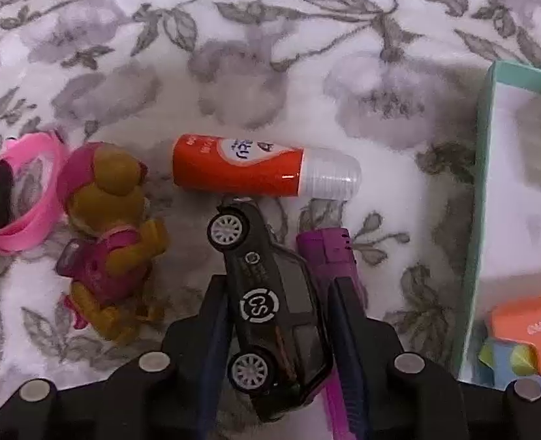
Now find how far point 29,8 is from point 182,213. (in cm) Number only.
24.7
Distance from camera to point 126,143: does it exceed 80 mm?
yes
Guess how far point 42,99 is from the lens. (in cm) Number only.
20.8
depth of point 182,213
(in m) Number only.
0.170
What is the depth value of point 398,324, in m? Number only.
0.144
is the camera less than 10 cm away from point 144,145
no
